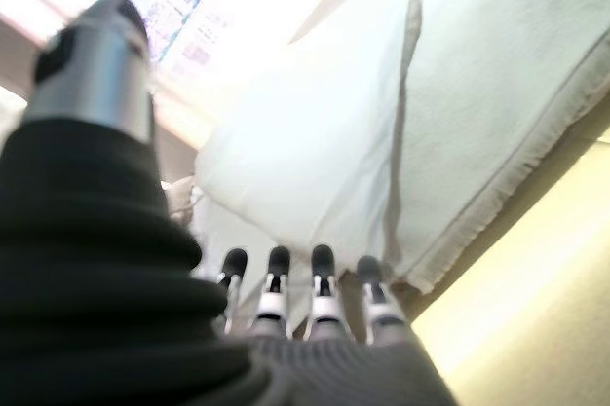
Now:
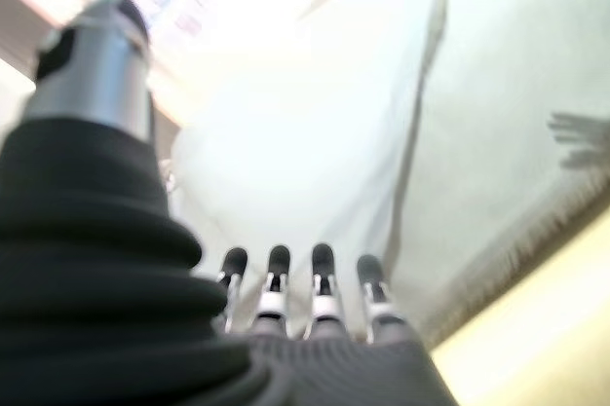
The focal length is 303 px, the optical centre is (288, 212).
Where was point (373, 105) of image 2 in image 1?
[365, 96]
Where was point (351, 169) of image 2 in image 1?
[351, 150]
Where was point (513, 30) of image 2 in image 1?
[475, 19]
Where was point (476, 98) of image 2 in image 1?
[450, 79]
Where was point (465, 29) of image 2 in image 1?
[436, 24]
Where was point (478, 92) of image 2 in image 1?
[452, 73]
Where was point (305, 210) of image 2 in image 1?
[317, 190]
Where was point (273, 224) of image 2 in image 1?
[291, 205]
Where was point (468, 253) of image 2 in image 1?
[458, 208]
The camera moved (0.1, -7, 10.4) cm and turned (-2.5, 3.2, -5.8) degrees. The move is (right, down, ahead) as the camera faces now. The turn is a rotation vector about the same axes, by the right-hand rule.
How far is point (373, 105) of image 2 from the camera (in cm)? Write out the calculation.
Same point in image 1: (365, 96)
Lens distortion: small
Corrected for the turn = (365, 96) rotated by (2.5, -3.2, 5.8) degrees = (360, 90)
Shift in y = 90 - 105 = -15 px
Pixels from centre = 90 - 212 = -122 px
Depth = (focal length * move down - pixels from centre * move ahead) / shift = (303 * (-7) - (-122) * 10.4) / (-15) = (-2121 - (-1268.8)) / (-15) = -852.2 / (-15) = 56.8 cm
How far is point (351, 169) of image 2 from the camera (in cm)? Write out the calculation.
Same point in image 1: (351, 150)
Lens distortion: small
Corrected for the turn = (351, 150) rotated by (2.5, -3.2, 5.8) degrees = (341, 143)
Shift in y = 143 - 169 = -26 px
Pixels from centre = 143 - 212 = -69 px
Depth = (focal length * move down - pixels from centre * move ahead) / shift = (303 * (-7) - (-69) * 10.4) / (-26) = (-2121 - (-717.6)) / (-26) = -1403.4 / (-26) = 54.0 cm
